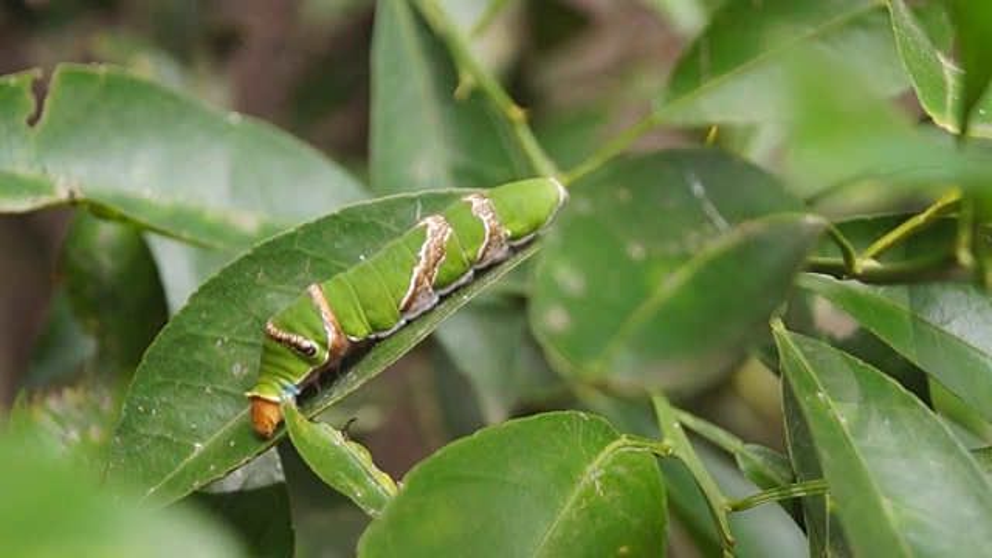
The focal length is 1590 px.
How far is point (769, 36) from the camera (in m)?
0.20
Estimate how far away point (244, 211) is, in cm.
21.4
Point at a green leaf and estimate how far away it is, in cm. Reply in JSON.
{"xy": [228, 344], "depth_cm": 18.2}
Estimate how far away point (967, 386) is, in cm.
16.7
